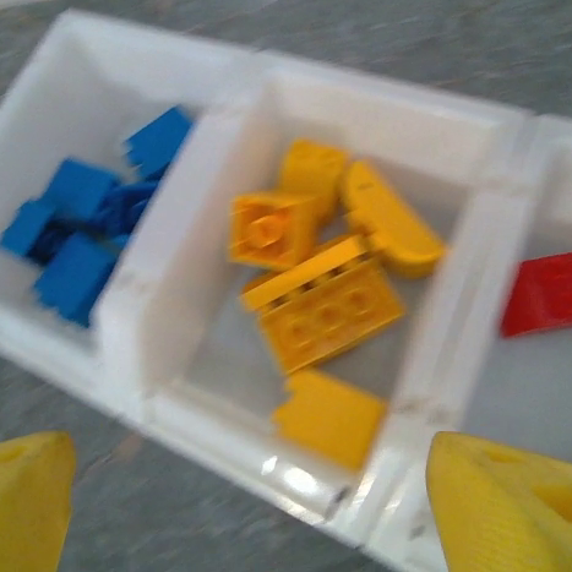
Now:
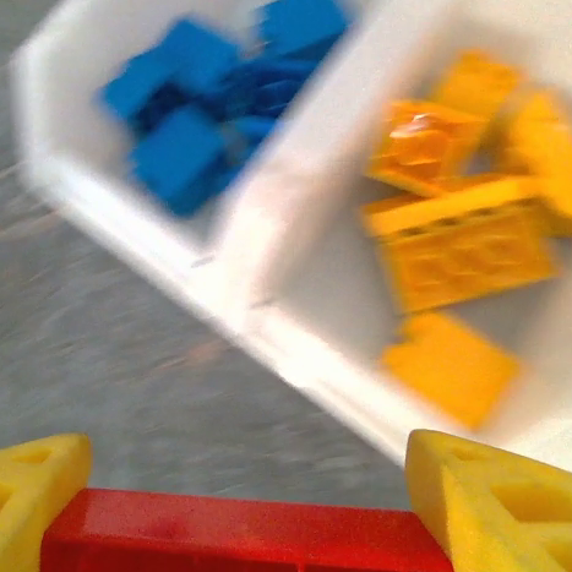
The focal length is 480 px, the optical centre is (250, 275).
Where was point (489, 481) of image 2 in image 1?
on the gripper
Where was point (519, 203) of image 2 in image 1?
[362, 258]
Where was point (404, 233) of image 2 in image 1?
[273, 304]
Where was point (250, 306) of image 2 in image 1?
[140, 399]
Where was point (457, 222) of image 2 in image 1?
[314, 285]
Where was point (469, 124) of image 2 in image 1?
[297, 204]
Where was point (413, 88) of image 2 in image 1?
[248, 185]
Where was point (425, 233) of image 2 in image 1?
[289, 301]
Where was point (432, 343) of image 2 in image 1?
[306, 398]
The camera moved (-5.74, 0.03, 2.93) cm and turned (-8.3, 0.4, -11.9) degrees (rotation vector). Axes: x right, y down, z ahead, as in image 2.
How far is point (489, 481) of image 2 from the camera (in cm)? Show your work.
Match in image 1: it moves with the camera, so can't triangulate
Depth ≈ 7.0 cm
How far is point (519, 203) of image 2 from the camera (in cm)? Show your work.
Match in image 1: (362, 258)
Lens distortion: small
With the camera's turn undone = (362, 258) rotated by (8.3, -0.4, 11.9) degrees = (368, 212)
Shift in x = 368 - 519 = -151 px
Pixels from centre = 368 - 250 = 118 px
Depth = (focal length * move right - pixels from centre * move ahead) / shift = (480 * (-5.74) - 118 * 2.93) / (-151) = (-2755.2 - 345.74) / (-151) = -3100.94 / (-151) = 20.5 cm
